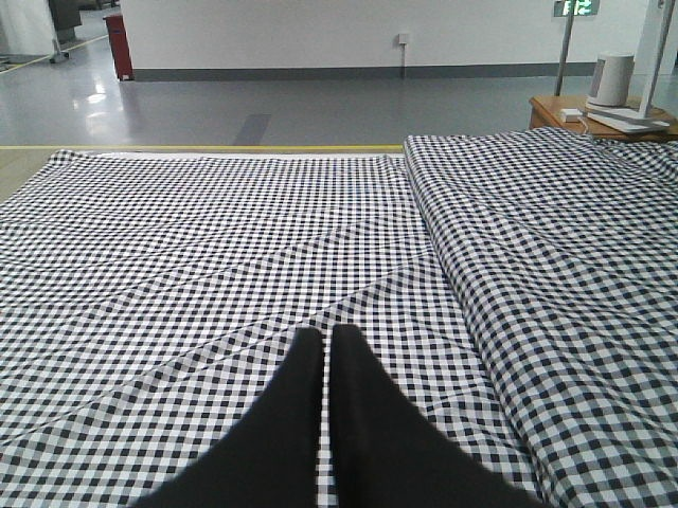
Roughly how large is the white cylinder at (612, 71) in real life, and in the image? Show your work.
Actual size ≈ 17.6 cm
Endpoints: (606, 104), (616, 53)
Apparent size = √((616 − 606)² + (104 − 53)²) = 52 px
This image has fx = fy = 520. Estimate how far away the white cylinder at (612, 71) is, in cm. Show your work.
Distance = focal length × actual size / apparent size = 520 × 17.6 / 52 = 176.0 cm
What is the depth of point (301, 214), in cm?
119.7
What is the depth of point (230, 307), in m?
0.89
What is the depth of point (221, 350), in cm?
78.7
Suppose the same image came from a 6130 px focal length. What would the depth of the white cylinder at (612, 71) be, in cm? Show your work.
Distance = focal length × actual size / apparent size = 6130 × 17.6 / 52 = 2074.8 cm
